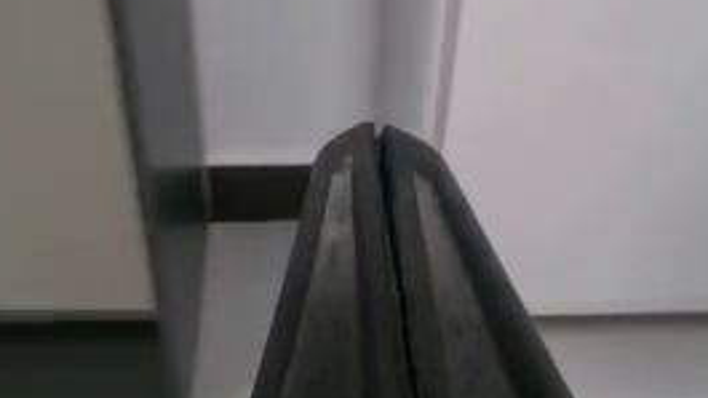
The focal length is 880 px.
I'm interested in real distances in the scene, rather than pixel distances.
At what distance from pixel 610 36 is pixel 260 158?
0.487 metres

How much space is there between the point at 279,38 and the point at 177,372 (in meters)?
0.351

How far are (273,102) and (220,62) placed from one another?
2.89 inches

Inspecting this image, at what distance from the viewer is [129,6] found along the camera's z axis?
0.556 metres

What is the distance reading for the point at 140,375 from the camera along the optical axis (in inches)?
32.35

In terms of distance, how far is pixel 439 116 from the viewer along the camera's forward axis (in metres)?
0.609

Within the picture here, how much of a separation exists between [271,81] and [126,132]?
1.098 ft

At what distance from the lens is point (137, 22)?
58.6 centimetres

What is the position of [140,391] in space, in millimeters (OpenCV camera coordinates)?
(-202, 181, 813)

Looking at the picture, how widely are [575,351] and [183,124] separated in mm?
431

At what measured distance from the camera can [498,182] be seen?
651 mm

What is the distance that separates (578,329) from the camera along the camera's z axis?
34.19 inches

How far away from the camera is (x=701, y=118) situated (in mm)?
627

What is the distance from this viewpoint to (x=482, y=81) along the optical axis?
23.41 inches

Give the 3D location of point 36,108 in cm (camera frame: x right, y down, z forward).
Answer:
(-21.7, -6.2, 58.3)

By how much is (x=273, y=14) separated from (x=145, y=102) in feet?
0.973

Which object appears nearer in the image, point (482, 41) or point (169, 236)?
point (482, 41)

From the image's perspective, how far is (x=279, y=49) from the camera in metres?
0.897

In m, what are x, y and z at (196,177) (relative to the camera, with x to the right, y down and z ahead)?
(-0.165, -0.023, 0.904)
